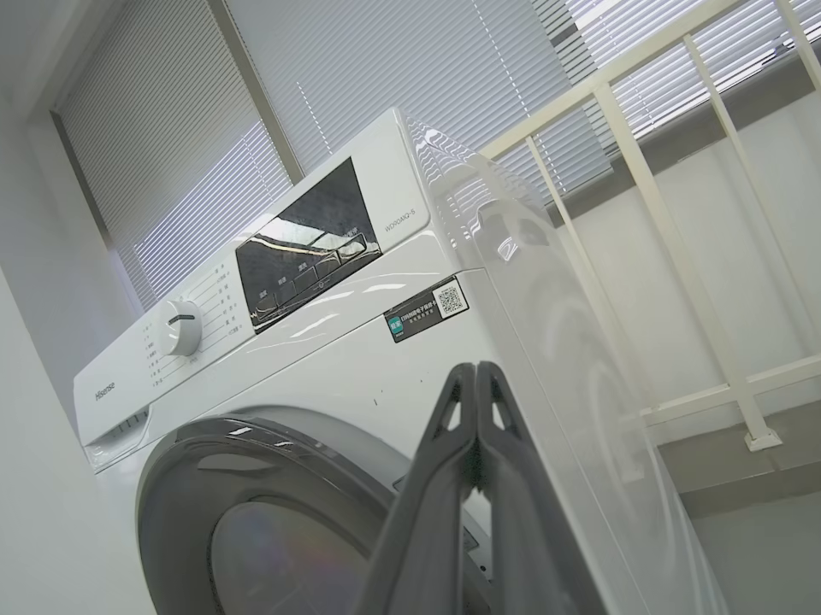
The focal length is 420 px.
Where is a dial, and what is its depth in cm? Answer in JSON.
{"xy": [182, 327], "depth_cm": 38.8}
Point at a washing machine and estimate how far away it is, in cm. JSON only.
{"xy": [327, 360], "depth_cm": 33.0}
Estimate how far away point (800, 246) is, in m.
0.94
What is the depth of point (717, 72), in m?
0.90
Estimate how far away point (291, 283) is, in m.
0.34
